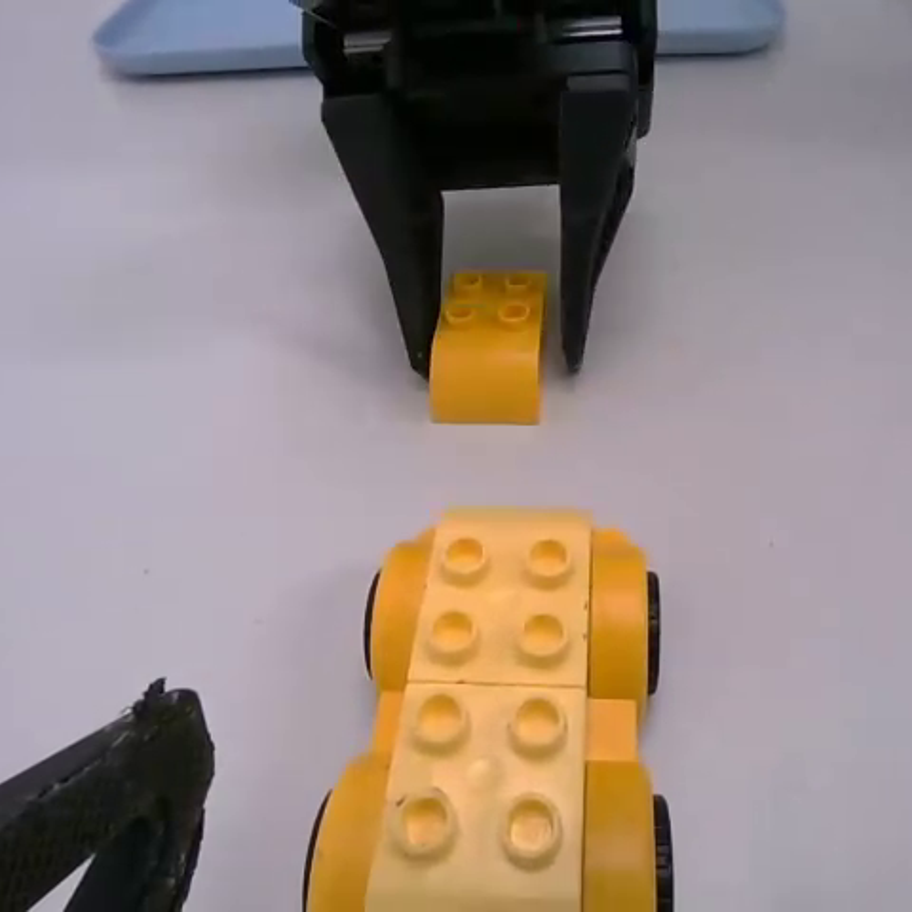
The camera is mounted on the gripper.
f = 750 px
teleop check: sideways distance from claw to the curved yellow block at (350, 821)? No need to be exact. Roughly 4 cm to the left for the curved yellow block at (350, 821).
